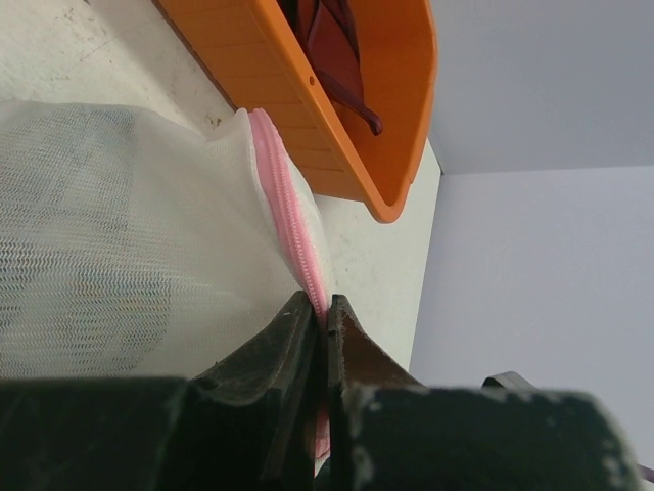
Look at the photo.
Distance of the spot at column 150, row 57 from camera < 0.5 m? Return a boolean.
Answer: true
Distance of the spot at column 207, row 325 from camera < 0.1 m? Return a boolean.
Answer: false
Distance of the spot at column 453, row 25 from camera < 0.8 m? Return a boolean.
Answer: true
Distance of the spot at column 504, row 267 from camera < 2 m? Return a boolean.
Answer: true
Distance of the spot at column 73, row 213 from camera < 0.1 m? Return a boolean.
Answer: false
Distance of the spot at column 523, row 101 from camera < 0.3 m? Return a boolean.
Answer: false
